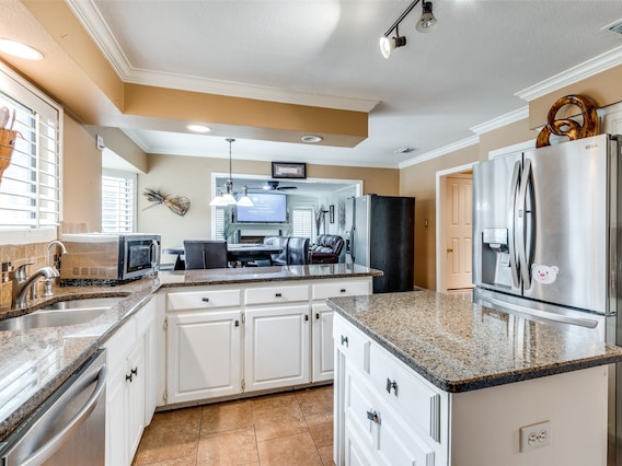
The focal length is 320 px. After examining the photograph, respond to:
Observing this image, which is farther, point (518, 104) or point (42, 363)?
point (518, 104)

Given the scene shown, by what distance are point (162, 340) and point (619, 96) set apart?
3.51m

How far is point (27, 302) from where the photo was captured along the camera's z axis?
5.48ft

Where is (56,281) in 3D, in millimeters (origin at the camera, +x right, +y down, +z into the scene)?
(-1646, 315, 2135)

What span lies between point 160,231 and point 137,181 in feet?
2.71

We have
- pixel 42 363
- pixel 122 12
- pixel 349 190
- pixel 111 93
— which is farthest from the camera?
pixel 349 190

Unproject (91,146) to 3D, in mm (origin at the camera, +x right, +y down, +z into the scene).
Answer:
(-1796, -716, 2691)

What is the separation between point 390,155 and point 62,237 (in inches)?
179

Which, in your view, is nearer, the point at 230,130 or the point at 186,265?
the point at 230,130

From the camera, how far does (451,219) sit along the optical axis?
522 cm

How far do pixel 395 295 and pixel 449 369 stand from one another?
0.93 metres

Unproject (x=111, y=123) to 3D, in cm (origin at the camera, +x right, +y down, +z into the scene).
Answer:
(-155, -86, 255)

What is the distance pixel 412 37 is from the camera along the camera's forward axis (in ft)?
6.47

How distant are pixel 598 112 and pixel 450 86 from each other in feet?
3.51

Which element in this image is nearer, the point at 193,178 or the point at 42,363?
the point at 42,363

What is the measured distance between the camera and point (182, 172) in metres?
5.16

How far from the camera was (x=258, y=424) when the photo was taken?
2119 mm

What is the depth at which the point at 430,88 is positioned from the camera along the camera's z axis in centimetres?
269

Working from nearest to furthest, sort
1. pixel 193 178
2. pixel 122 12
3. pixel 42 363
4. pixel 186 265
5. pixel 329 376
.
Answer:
pixel 42 363 < pixel 122 12 < pixel 329 376 < pixel 186 265 < pixel 193 178

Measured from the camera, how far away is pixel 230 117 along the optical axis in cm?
261

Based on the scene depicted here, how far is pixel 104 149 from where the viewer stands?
10.4 feet

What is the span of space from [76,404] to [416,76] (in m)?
2.77

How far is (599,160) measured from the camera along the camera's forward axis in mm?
1690
